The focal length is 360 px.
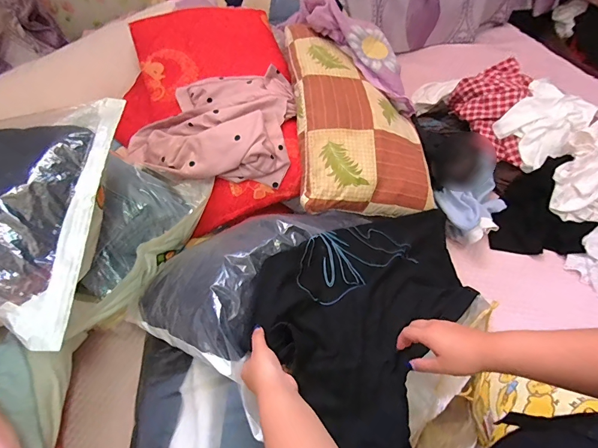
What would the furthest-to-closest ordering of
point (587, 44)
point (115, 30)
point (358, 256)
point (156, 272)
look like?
point (587, 44) → point (115, 30) → point (156, 272) → point (358, 256)

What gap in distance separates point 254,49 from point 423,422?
3.212ft

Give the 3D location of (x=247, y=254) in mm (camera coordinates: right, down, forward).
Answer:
(-89, 52, 620)

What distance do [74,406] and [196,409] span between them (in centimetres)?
30.2

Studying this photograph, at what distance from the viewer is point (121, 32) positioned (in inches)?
46.62

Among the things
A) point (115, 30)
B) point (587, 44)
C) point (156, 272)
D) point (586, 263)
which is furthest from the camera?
point (587, 44)

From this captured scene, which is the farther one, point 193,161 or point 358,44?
point 358,44

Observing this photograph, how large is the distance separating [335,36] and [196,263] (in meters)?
0.662

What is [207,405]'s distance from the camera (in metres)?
0.614

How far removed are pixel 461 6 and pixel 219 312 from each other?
53.29 inches

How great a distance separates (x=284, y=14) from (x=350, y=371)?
1.221 m

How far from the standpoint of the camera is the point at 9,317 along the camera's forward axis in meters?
0.461

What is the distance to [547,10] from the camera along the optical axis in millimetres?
1444

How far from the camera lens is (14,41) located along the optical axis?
1088mm

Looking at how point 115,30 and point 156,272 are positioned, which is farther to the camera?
point 115,30

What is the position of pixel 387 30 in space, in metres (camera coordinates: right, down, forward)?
(0.319, -0.699, 1.292)

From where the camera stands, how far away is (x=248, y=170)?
791 mm

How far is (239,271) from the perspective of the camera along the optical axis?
0.601m

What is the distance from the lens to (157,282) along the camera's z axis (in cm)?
66.9

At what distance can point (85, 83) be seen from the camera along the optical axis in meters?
1.085

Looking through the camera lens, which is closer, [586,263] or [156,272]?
[156,272]

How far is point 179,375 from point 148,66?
30.64 inches

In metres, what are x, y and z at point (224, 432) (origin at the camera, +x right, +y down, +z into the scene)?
(-0.120, 0.335, 0.574)
